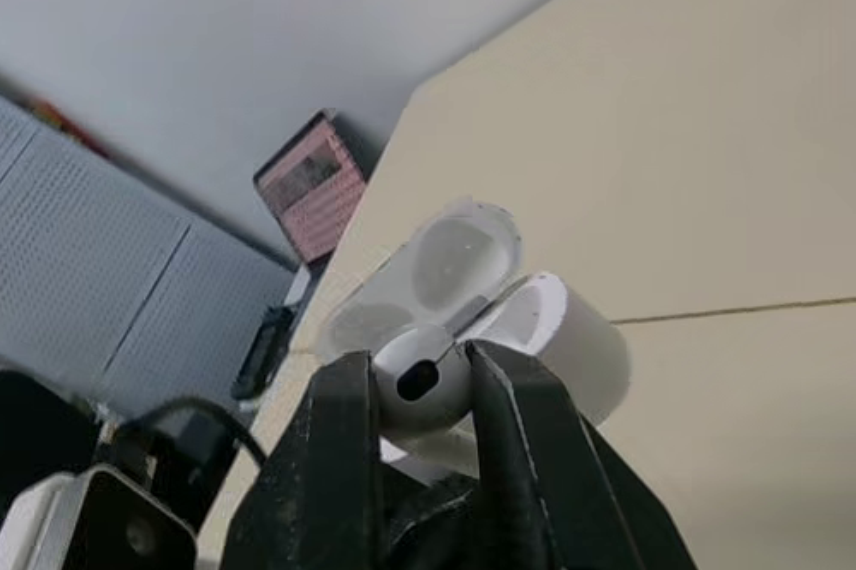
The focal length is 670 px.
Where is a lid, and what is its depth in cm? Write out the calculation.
Pixel: (463, 255)
Edge pixels: (388, 258), (458, 330)
Size in pixels = sqrt((458 - 388)^2 + (330 - 258)^2) = 100 px
Real size ≈ 2.1 cm
Depth = focal length * real size / size in pixels = 670 * 2.1 / 100 = 14.1 cm
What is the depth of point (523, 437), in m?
0.073
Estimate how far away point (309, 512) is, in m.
0.064
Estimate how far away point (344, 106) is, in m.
1.002
